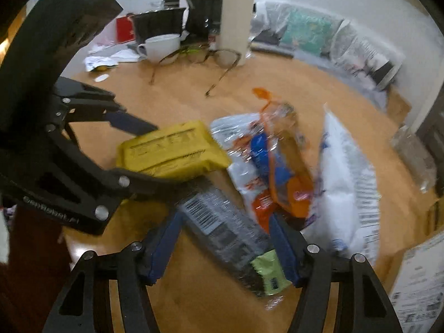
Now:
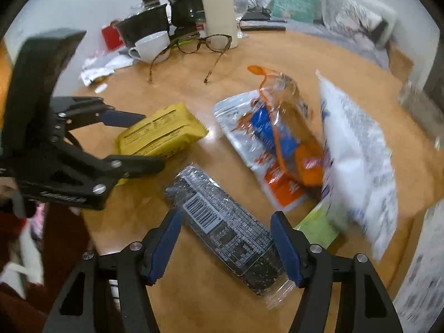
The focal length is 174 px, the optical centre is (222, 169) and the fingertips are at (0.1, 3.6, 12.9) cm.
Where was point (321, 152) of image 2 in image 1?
[312, 186]
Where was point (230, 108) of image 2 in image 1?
[229, 127]
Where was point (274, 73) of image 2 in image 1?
[278, 99]
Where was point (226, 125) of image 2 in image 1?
[221, 144]
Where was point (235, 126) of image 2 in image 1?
[231, 146]
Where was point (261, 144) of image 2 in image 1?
[254, 169]
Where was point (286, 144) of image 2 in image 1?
[280, 173]
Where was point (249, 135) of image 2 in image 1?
[242, 158]
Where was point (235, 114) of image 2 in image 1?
[233, 134]
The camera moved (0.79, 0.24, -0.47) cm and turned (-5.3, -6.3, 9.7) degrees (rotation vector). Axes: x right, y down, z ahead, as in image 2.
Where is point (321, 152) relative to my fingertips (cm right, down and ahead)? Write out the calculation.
Same point in image 1: (312, 186)
Lens distortion: too large to triangulate
Depth ≈ 12.6 cm
Right of the camera ≈ 8.2 cm
Down from the camera ≈ -1.4 cm
Offset = (right, down, depth) − fingertips = (8.2, -1.4, 12.6) − (0.1, 3.6, 12.9) = (8.1, -5.0, -0.3) cm
Would the fingertips close on that exact spot? no
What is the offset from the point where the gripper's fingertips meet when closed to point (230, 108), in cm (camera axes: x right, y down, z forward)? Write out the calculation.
Same point in image 1: (229, 127)
Lens distortion: too large to triangulate
Depth ≈ 16.7 cm
Right of the camera ≈ 0.8 cm
Down from the camera ≈ -6.2 cm
Offset = (right, down, depth) − fingertips = (0.8, -6.2, 16.7) − (0.1, 3.6, 12.9) = (0.7, -9.8, 3.8) cm
Would the fingertips close on that exact spot? no
